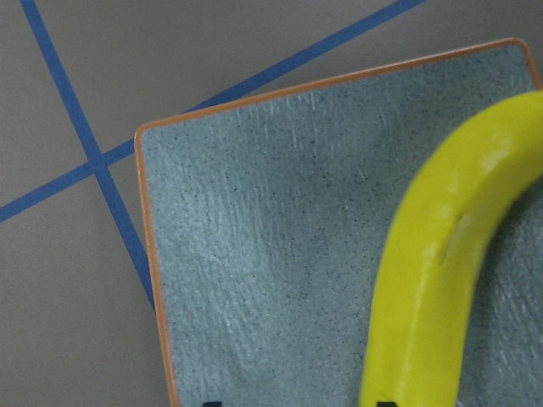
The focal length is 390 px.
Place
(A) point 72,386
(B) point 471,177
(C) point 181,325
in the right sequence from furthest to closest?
(A) point 72,386 → (C) point 181,325 → (B) point 471,177

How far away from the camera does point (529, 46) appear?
10.77 inches

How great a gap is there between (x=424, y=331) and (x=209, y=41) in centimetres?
24.3

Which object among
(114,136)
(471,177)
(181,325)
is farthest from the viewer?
(114,136)

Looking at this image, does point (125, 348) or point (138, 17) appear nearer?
point (125, 348)

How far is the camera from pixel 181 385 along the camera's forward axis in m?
0.190

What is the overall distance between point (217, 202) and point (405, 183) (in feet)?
0.332

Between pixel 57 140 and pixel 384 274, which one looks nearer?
pixel 384 274

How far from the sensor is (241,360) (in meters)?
0.195

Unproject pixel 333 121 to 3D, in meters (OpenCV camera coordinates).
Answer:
(0.033, -0.044, 0.209)

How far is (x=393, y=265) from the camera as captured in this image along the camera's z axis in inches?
7.18

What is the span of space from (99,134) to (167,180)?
0.375 feet

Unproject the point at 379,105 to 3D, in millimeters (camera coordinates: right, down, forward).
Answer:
(57, -53, 209)

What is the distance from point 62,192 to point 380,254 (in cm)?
21.9

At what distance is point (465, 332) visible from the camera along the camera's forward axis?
0.579 ft

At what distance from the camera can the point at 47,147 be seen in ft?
0.935

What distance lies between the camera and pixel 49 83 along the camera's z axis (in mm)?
295

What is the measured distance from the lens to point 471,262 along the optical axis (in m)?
0.178

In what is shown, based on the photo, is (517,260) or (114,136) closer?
(517,260)

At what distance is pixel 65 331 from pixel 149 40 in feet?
0.708

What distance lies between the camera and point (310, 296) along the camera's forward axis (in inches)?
7.97

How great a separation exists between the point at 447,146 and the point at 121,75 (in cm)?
23.2

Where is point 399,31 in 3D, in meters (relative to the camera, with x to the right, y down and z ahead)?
(0.092, -0.125, 0.283)
